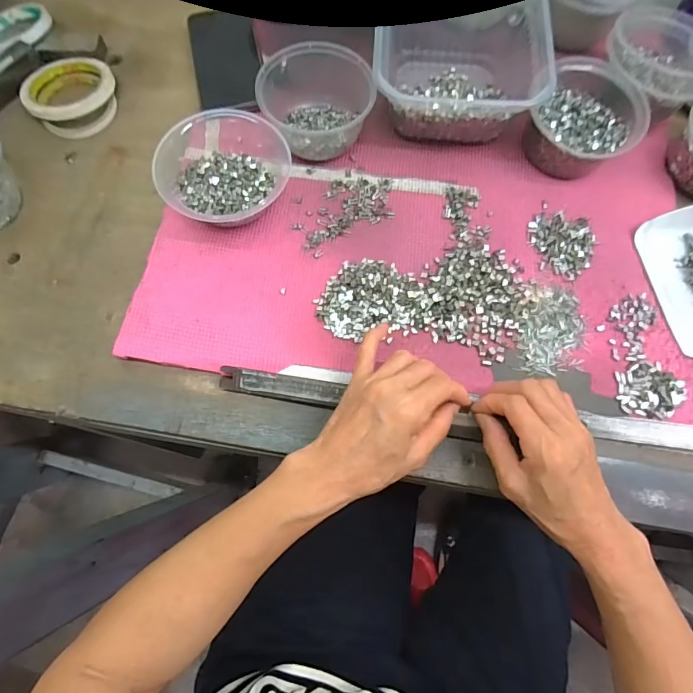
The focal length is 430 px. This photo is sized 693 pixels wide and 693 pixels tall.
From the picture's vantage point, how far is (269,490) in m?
0.305

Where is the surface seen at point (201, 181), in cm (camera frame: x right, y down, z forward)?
(-14.2, -16.0, 41.8)

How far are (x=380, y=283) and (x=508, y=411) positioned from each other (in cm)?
16.3

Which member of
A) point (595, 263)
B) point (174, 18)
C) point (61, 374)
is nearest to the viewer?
point (61, 374)

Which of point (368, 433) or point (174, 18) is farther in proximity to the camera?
point (174, 18)

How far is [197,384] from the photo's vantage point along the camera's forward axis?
0.388 metres

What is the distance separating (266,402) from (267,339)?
0.057 metres

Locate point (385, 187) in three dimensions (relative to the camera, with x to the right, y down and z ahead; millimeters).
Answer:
(41, -166, 450)

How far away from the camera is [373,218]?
0.437 meters

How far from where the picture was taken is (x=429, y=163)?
464mm

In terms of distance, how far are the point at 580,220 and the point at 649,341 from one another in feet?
0.448

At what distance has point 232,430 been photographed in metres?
0.377

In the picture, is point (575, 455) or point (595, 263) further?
point (595, 263)

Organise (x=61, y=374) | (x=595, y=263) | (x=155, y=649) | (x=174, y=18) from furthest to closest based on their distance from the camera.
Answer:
(x=174, y=18) > (x=595, y=263) > (x=61, y=374) > (x=155, y=649)

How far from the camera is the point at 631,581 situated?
29.1 cm

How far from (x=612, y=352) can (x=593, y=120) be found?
9.88 inches

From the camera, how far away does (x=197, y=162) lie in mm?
433

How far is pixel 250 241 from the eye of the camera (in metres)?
0.426

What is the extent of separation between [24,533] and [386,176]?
3.498 feet

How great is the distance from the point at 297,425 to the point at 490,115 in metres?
0.356

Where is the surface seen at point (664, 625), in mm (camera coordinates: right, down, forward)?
(211, 185, 286)

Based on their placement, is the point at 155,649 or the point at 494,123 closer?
the point at 155,649

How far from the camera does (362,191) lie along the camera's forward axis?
0.446 m
